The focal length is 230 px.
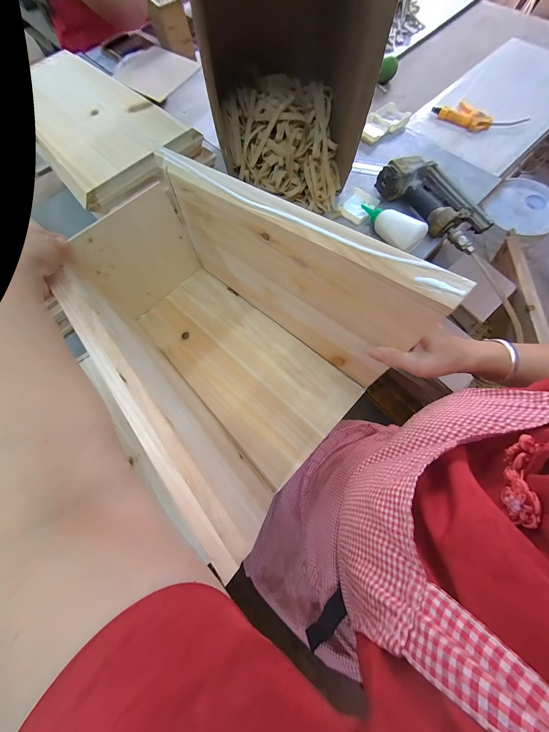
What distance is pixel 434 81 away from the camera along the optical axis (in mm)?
817

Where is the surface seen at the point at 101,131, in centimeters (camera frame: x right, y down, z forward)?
(-31.0, -42.0, 41.8)

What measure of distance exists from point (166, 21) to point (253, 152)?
54.1cm

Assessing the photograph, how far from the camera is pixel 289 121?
0.48 m

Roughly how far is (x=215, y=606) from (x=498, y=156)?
1.00 metres

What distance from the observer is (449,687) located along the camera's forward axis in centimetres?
8.6

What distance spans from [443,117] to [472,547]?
994mm

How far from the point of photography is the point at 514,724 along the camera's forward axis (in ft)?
0.23

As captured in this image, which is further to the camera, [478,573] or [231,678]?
[478,573]

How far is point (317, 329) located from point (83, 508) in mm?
337

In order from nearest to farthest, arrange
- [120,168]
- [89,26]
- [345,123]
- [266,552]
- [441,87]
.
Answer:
[120,168] < [266,552] < [345,123] < [89,26] < [441,87]

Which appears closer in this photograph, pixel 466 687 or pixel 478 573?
pixel 466 687

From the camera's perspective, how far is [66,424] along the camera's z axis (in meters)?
0.15

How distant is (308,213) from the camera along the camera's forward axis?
0.26m

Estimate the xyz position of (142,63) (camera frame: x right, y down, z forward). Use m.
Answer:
(-0.366, -0.843, 0.649)

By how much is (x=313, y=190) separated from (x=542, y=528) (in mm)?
641

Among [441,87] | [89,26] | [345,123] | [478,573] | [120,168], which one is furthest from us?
[441,87]

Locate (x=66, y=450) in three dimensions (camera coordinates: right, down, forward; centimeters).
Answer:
(-12.4, 5.0, 13.9)

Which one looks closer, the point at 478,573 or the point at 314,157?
the point at 478,573

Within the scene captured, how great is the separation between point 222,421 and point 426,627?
13.17 inches

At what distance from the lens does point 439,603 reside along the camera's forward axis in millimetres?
111

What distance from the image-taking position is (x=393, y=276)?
0.23 metres

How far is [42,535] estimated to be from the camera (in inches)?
3.79
